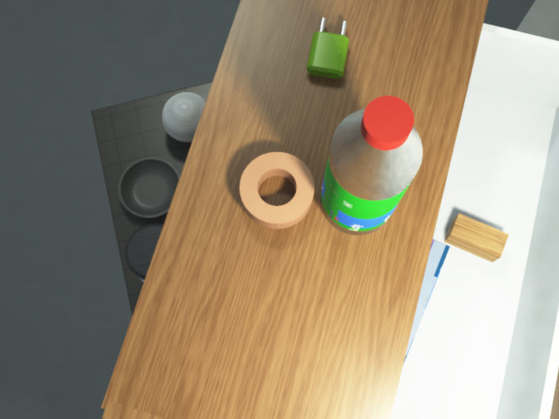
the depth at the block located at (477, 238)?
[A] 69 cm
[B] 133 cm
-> [A]
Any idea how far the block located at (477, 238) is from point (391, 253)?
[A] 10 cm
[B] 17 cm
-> [B]
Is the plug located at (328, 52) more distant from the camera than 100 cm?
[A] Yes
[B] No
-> [B]
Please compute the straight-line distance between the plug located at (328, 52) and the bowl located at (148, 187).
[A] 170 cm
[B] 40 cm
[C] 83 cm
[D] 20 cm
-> [B]
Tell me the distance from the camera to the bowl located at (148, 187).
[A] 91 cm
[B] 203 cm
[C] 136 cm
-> [A]
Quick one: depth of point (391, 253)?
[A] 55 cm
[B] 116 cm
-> [A]
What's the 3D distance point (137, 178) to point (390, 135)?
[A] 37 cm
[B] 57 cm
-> [B]
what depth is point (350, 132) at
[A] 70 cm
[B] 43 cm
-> [B]
